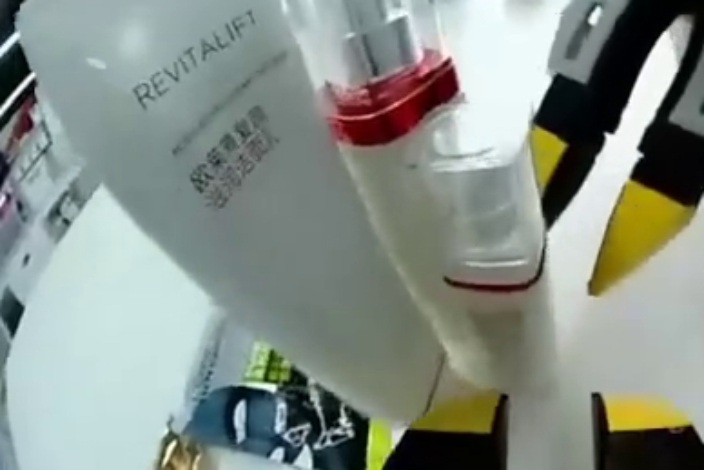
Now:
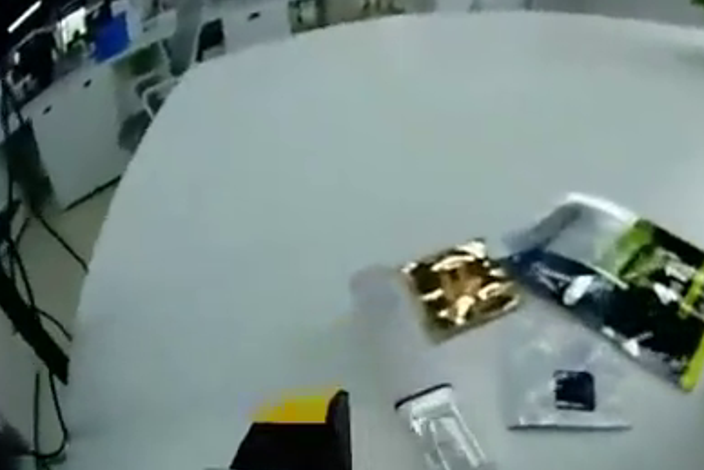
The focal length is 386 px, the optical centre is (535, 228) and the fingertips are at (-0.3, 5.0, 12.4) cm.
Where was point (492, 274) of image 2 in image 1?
[188, 447]
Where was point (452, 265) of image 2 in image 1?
[169, 457]
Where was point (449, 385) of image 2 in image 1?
out of view
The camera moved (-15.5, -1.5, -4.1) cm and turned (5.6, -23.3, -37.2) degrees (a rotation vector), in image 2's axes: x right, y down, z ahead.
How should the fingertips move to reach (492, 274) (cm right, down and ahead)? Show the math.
Same point in image 1: (188, 447)
Lens distortion: too large to triangulate
Depth by eye ≈ 24.1 cm
Right of the camera = (x - centre x) * depth / focal length = (492 - 535) * 24.1 / 386 = -2.7 cm
Down from the camera = (y - centre y) * depth / focal length = (274 - 228) * 24.1 / 386 = 2.9 cm
From the fingertips = (right, down, depth) - fingertips = (-2.7, 2.9, 24.1) - (-0.3, 5.0, 12.4) = (-2.4, -2.1, 11.7) cm
If I closed now, would that point be between the fingertips? no
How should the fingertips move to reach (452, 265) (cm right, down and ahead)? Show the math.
Same point in image 1: (169, 457)
Lens distortion: too large to triangulate
Depth by eye ≈ 24.3 cm
Right of the camera = (x - centre x) * depth / focal length = (452 - 535) * 24.3 / 386 = -5.2 cm
Down from the camera = (y - centre y) * depth / focal length = (265 - 228) * 24.3 / 386 = 2.3 cm
From the fingertips = (right, down, depth) - fingertips = (-5.2, 2.3, 24.3) - (-0.3, 5.0, 12.4) = (-4.9, -2.7, 11.9) cm
If I closed now, would that point be between the fingertips? no
